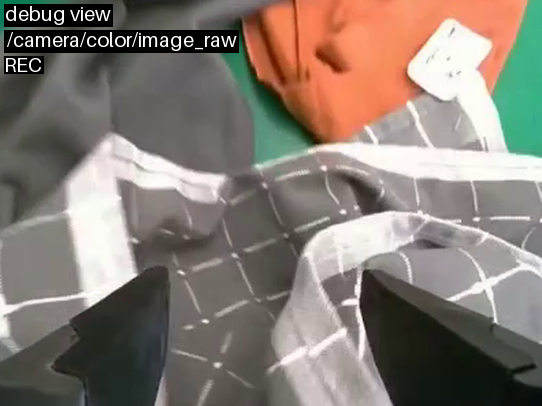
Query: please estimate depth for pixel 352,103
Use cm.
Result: 29.4 centimeters
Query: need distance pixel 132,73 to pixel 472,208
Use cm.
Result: 23.7 centimeters
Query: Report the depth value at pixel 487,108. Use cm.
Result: 30.0 centimeters
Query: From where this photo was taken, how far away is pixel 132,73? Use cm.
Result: 30.5 centimeters
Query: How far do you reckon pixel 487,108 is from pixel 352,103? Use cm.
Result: 8.7 centimeters
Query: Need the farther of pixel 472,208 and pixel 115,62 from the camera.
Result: pixel 115,62
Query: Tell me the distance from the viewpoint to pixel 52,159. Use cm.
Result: 28.6 centimeters
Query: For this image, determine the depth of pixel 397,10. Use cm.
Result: 31.5 centimeters
